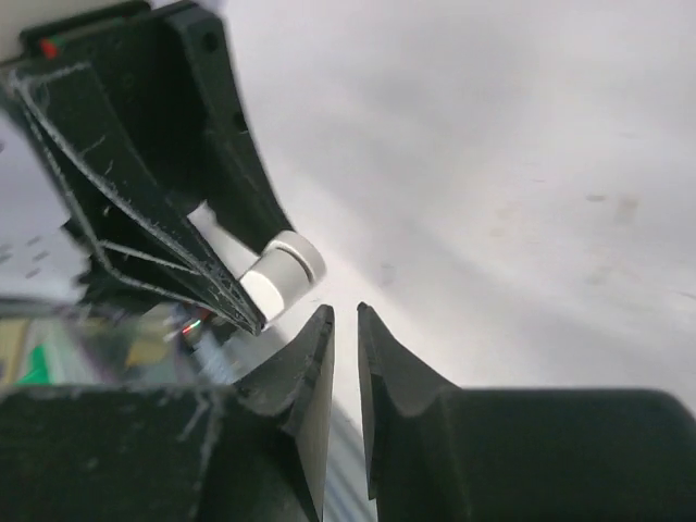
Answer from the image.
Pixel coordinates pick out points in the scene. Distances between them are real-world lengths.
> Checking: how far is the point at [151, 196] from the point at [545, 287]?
They're about 21.3 centimeters apart.
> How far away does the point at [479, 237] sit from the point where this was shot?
Maybe 28.0 centimeters.
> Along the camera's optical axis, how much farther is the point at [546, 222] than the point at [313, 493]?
Something like 16.9 centimeters.
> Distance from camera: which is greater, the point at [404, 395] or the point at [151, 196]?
That's the point at [151, 196].
